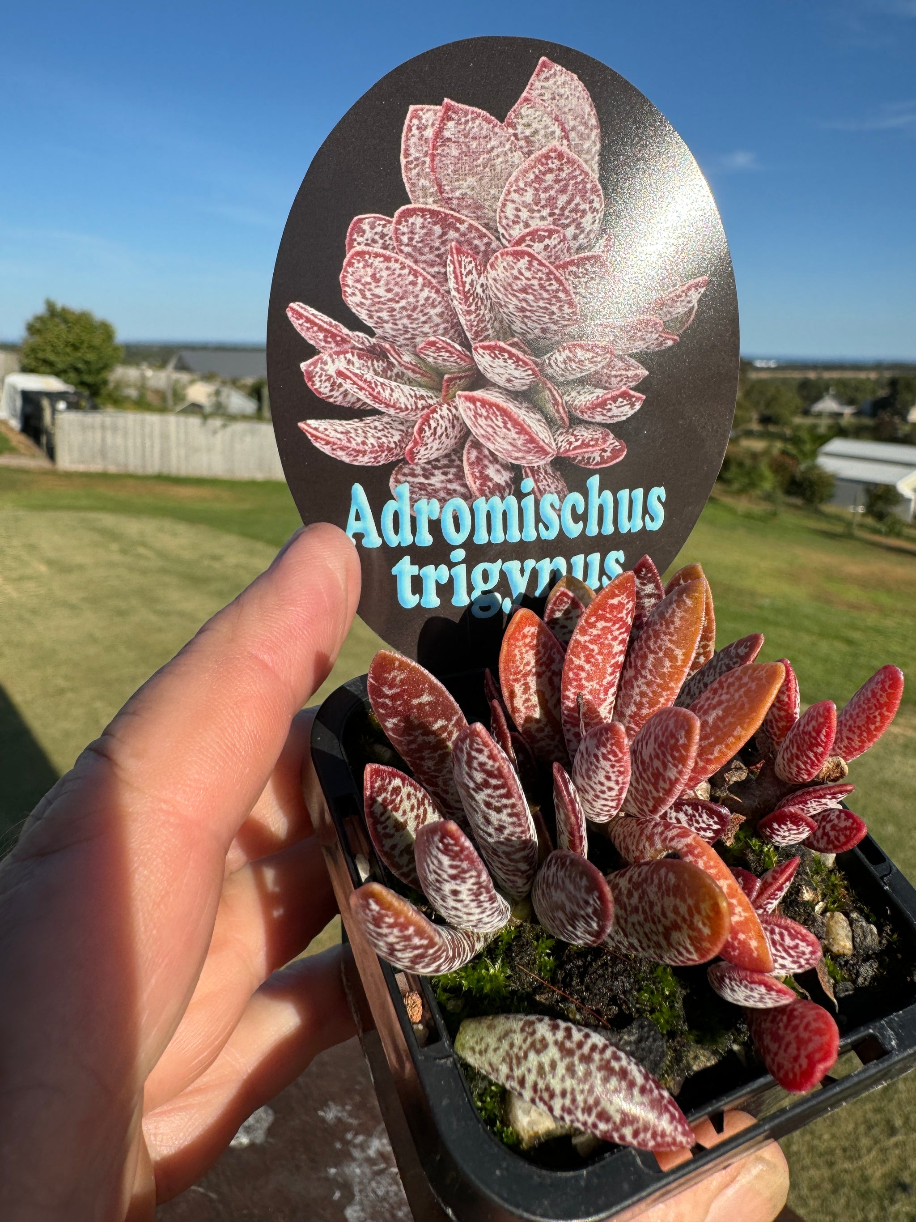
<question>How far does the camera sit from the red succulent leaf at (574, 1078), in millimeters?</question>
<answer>~123 millimeters</answer>
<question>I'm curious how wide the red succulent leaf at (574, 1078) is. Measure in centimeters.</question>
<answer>~1.3 centimeters</answer>
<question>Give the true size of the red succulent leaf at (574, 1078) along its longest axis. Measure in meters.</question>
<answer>~0.035 meters</answer>
